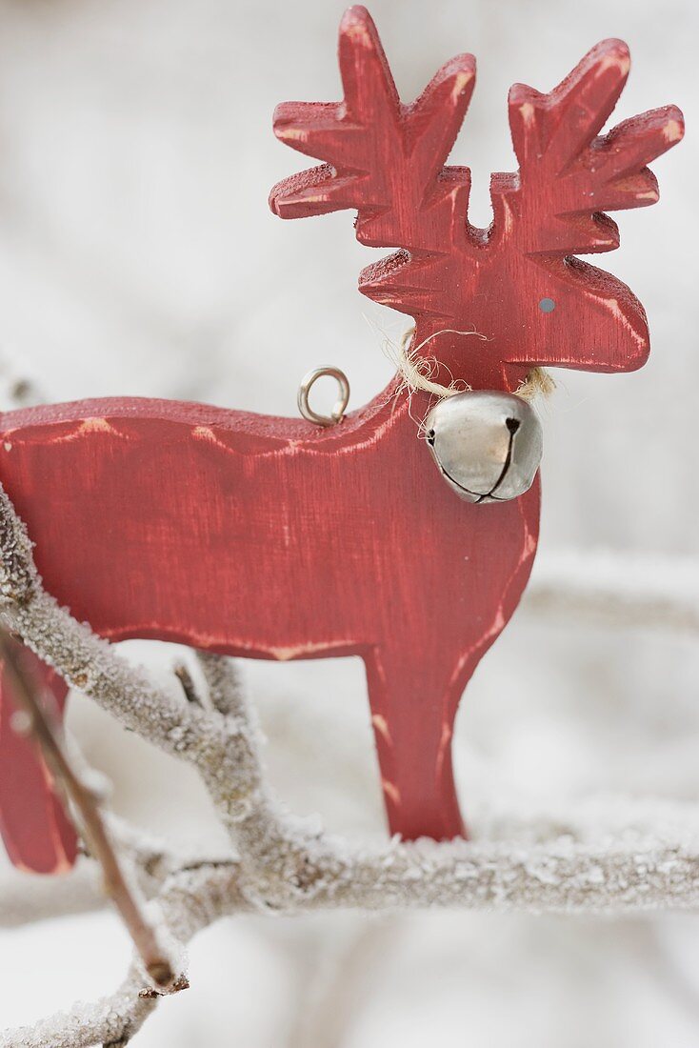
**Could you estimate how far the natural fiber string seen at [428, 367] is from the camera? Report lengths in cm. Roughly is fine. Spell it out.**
Twenty-two centimetres

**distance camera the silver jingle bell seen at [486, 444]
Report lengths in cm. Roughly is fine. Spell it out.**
Twenty-one centimetres

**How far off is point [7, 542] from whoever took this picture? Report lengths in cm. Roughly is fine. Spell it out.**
Twenty-two centimetres

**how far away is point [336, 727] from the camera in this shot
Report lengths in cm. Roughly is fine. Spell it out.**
Thirty-one centimetres

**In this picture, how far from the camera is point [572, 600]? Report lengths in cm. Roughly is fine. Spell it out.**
Thirty-one centimetres

